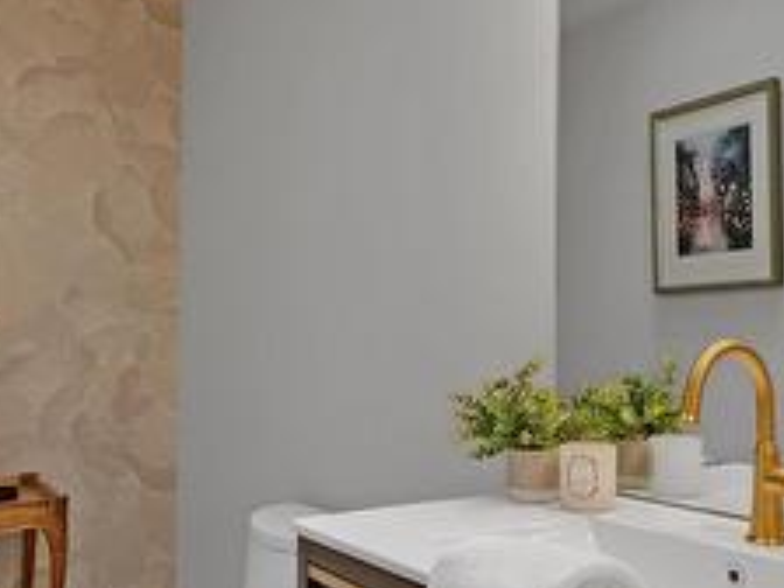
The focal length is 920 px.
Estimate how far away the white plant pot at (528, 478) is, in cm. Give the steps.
Endpoints: (532, 449), (532, 502)
Actual size ≈ 8.6 cm
Size in pixels = 502 − 449 = 53 px
Distance = focal length × actual size ÷ size in pixels = 920 × 8.6 ÷ 53 = 149.3 cm
